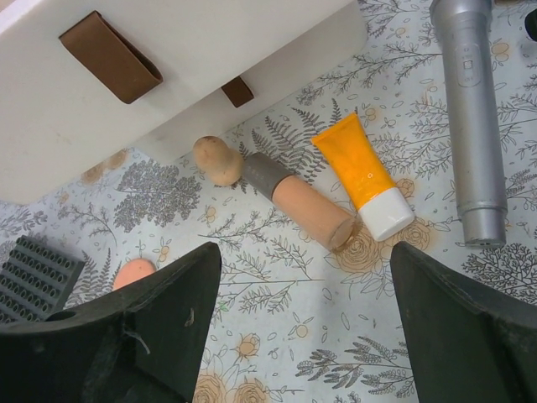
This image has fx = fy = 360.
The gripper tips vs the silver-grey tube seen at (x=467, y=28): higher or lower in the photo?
lower
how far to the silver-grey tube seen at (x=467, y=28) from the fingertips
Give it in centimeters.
approximately 23.3 centimetres
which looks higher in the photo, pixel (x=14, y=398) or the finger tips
the finger tips
